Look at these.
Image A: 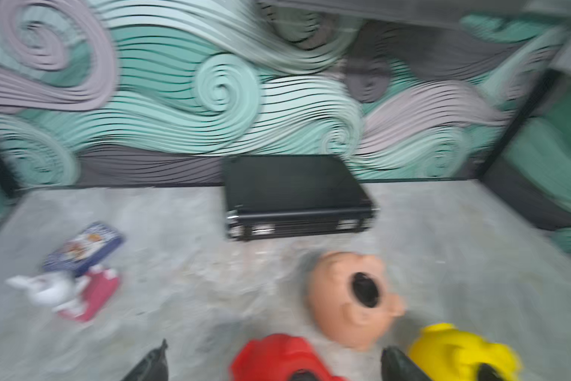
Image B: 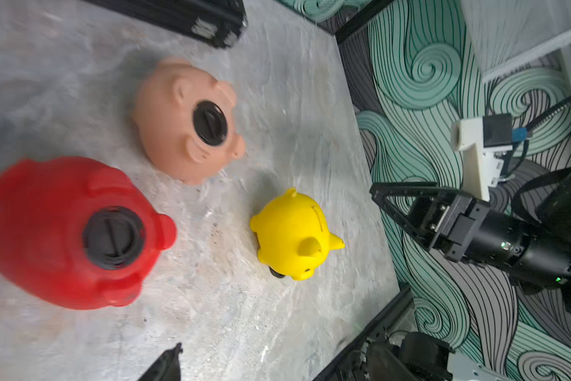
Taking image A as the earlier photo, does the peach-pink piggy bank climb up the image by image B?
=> Yes.
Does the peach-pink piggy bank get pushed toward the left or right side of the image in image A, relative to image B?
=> Right.
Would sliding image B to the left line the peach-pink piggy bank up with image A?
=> No.
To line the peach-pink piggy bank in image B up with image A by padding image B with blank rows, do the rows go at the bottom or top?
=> Top.
